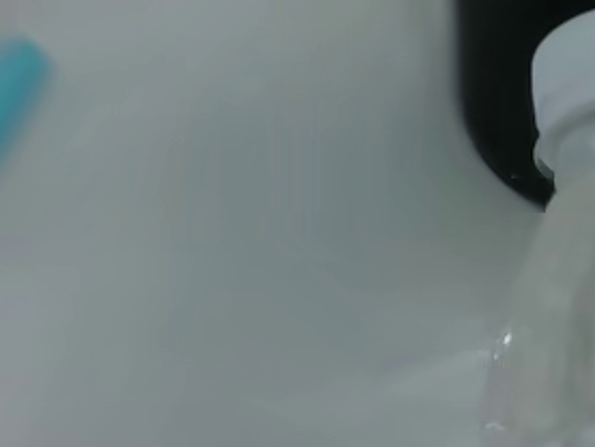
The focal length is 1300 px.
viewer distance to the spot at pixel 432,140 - 313 mm
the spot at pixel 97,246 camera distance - 309 mm
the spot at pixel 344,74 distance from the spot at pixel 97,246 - 74 mm
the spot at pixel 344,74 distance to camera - 326 mm
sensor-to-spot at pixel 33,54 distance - 335 mm
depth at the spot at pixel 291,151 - 316 mm
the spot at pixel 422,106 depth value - 318 mm
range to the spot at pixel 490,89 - 280 mm
